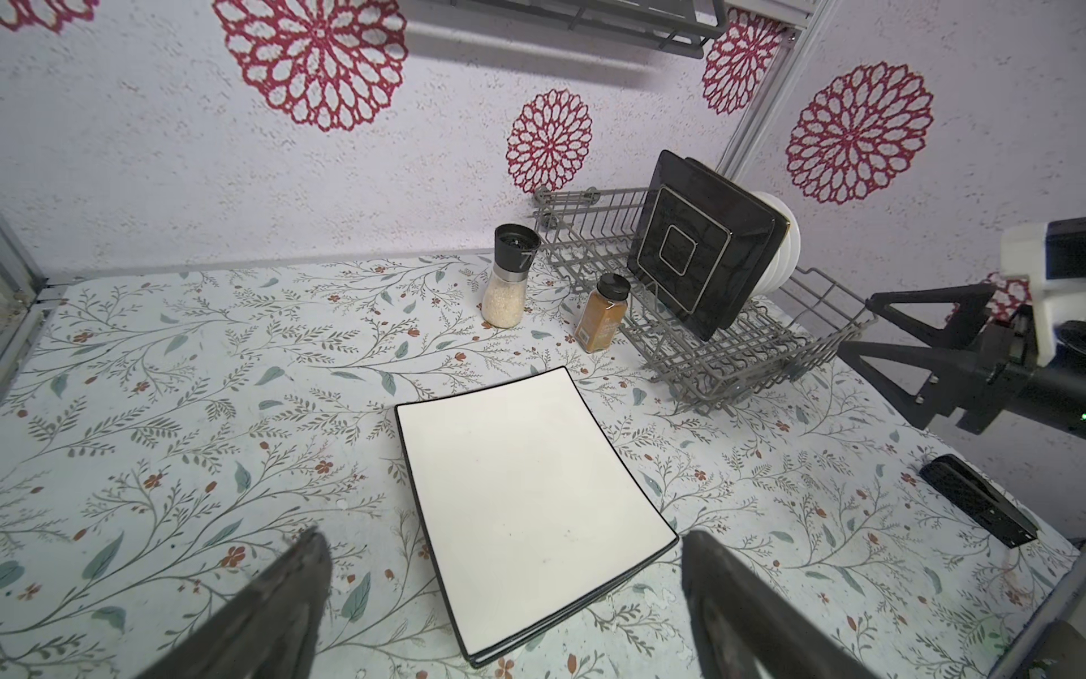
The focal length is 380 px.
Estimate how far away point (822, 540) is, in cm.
42.2
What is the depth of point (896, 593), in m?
0.395
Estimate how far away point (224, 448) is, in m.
0.370
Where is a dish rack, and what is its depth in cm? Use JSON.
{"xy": [782, 338], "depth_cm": 67.7}
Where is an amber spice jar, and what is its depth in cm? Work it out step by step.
Location: (605, 307)
Opposite edges: (586, 351), (620, 275)
Size in the image = sqrt((620 - 586)**2 + (351 - 275)**2) = 83 px
True size ~ 11.3 cm
Depth = focal length * true size / size in the image = 380 * 11.3 / 83 = 51.7 cm
